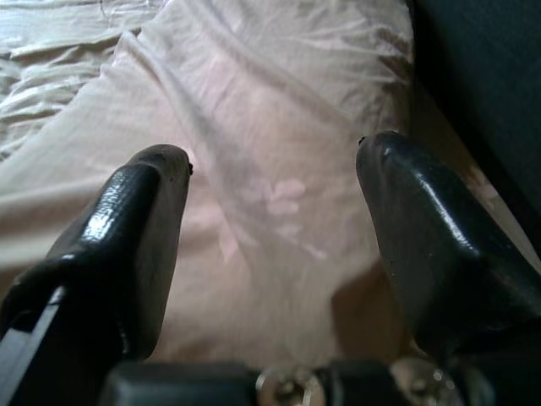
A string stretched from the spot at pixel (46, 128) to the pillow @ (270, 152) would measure 9.0 in.
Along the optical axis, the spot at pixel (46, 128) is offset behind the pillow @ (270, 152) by 2.8 in.
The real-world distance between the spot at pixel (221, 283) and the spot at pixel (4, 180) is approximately 8.3 in.
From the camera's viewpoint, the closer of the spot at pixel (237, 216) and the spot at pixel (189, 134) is the spot at pixel (237, 216).
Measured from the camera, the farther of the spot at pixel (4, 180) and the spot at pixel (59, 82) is the spot at pixel (59, 82).
